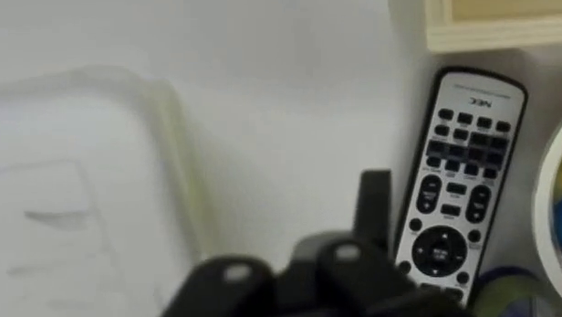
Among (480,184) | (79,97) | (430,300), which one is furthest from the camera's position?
(480,184)

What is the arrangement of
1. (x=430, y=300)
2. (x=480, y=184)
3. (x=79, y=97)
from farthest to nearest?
(x=480, y=184)
(x=79, y=97)
(x=430, y=300)

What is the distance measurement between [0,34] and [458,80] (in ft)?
0.75

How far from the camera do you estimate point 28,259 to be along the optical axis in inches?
9.97

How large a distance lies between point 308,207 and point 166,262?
0.14 meters

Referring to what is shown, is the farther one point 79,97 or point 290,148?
point 290,148

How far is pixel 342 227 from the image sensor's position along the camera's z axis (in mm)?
378

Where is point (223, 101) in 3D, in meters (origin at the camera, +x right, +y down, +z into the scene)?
(-0.029, -0.030, 0.362)

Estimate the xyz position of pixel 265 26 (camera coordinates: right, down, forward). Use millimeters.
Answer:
(-8, -68, 348)

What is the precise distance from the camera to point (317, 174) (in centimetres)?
37.0

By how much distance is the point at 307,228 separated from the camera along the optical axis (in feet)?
1.25

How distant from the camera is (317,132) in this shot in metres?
0.36

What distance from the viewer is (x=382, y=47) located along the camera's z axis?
1.136ft

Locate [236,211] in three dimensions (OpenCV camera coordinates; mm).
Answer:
(-23, 29, 379)

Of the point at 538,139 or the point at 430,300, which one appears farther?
the point at 538,139

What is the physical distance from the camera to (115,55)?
14.11 inches

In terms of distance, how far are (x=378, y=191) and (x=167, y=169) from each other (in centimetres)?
11.0

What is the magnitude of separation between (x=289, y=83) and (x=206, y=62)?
43 millimetres

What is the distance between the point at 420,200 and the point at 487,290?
73mm

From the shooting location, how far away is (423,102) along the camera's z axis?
353 mm

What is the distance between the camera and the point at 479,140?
33.6cm

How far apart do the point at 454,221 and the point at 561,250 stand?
0.06 metres

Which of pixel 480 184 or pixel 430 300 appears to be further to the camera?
pixel 480 184
